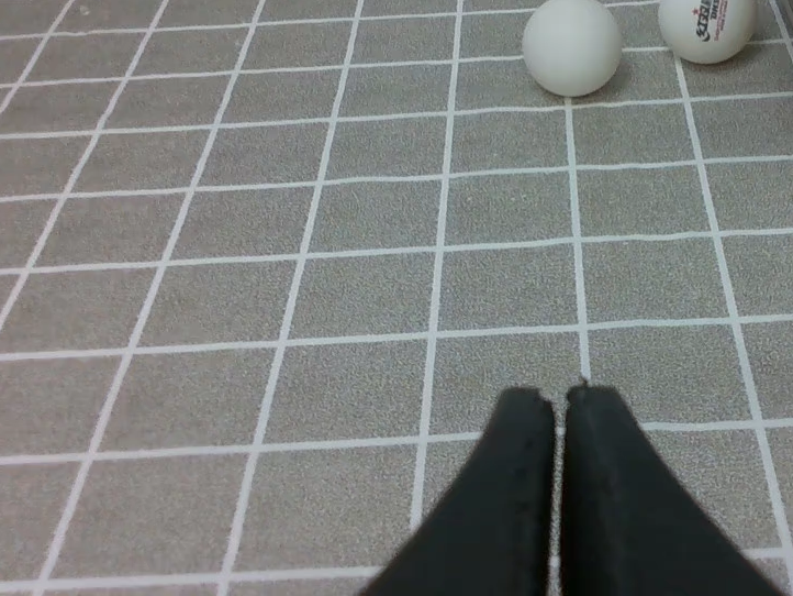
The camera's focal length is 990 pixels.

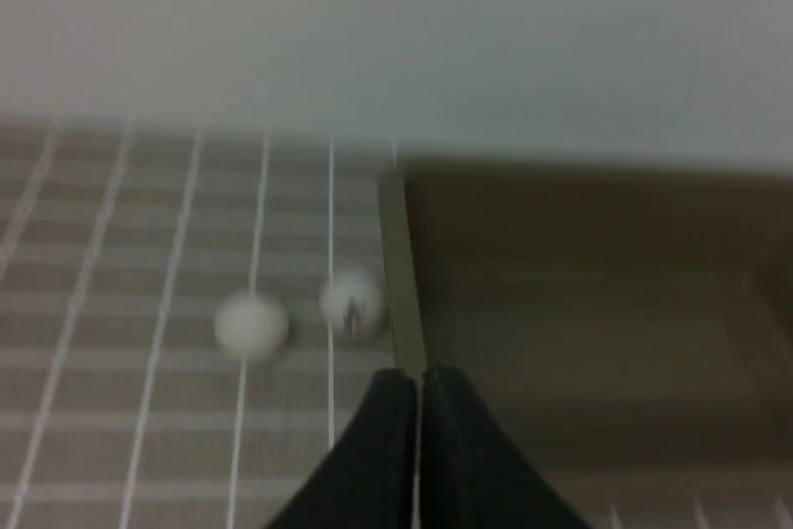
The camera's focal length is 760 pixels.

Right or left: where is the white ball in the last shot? Left
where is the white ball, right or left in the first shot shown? Right
